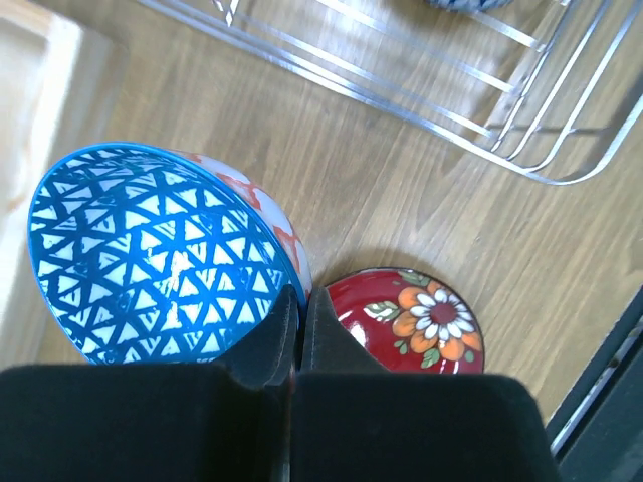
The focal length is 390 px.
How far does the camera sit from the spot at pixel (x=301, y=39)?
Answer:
27.2 centimetres
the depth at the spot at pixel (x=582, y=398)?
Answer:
33.8 centimetres
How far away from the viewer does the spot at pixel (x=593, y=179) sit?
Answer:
29.1 centimetres
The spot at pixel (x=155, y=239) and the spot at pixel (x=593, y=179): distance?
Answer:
30.3 centimetres
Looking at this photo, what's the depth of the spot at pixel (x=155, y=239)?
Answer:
17.7 centimetres
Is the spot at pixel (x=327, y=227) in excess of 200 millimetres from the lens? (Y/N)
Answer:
Y
